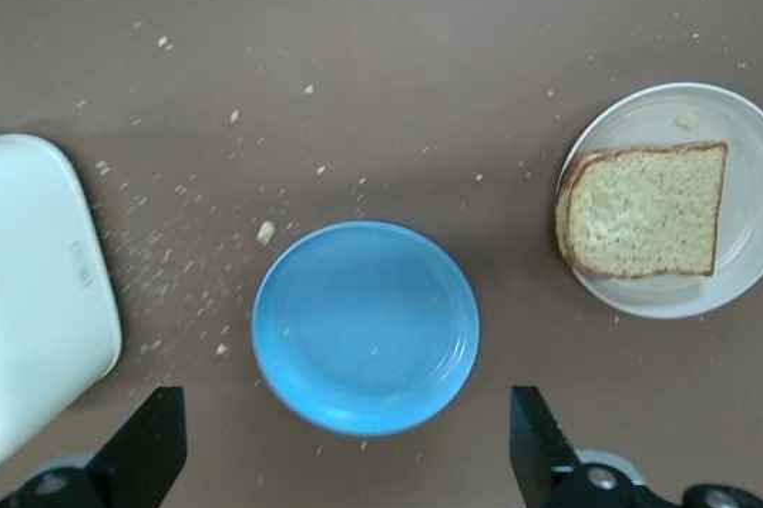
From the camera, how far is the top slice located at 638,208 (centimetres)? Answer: 44.4
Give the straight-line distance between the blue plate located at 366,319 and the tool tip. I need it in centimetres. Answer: 33.8
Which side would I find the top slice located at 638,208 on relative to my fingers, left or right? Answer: right
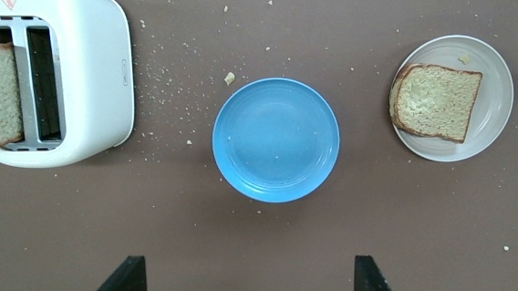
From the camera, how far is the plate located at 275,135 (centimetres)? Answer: 56.7
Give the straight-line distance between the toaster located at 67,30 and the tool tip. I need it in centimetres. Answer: 35.2
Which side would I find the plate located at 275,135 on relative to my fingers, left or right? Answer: right
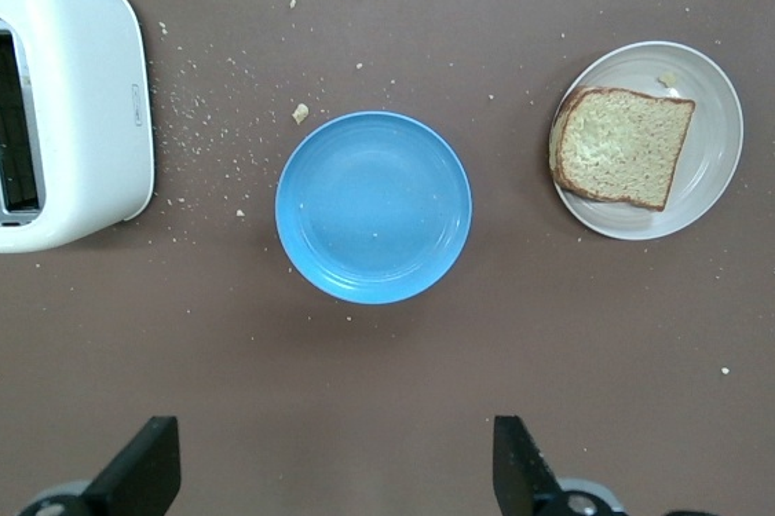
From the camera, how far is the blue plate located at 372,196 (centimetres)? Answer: 55.4
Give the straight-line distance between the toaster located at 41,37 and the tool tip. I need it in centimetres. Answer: 35.5
